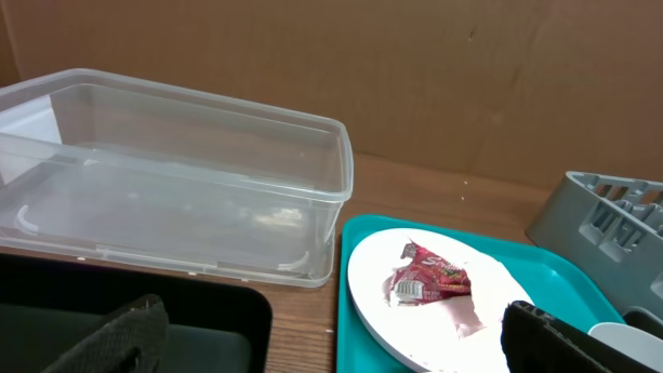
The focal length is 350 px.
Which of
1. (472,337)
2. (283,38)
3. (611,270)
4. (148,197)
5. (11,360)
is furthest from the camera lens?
(283,38)

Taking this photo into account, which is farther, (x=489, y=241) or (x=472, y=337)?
(x=489, y=241)

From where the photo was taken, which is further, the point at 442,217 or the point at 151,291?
the point at 442,217

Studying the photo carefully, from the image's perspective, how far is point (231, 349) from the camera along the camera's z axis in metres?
0.26

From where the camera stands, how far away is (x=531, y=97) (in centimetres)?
58.2

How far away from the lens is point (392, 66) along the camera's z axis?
55.2 cm

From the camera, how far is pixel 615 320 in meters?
0.36

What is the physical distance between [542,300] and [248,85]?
49.8 centimetres

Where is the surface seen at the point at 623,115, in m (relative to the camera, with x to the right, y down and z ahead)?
(0.511, -0.125, 0.601)

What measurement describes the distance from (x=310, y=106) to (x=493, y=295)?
400 mm

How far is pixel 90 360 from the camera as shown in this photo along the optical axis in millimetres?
67

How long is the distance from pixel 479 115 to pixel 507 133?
0.221 ft

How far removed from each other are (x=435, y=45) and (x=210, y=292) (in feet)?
1.56

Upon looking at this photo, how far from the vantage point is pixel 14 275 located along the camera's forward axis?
0.24m

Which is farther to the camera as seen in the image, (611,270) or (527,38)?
(527,38)

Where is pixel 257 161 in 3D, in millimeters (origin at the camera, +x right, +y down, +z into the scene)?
(-94, -32, 454)

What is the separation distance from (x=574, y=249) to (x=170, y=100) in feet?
1.73

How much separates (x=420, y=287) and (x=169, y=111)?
343 mm

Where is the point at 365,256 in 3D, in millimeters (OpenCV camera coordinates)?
(34, 72, 358)

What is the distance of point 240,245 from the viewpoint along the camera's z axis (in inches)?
12.58

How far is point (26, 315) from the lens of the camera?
0.24m

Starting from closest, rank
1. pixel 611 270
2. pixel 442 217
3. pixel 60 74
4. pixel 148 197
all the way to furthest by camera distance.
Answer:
pixel 148 197
pixel 60 74
pixel 611 270
pixel 442 217

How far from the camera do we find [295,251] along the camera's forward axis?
0.34 metres
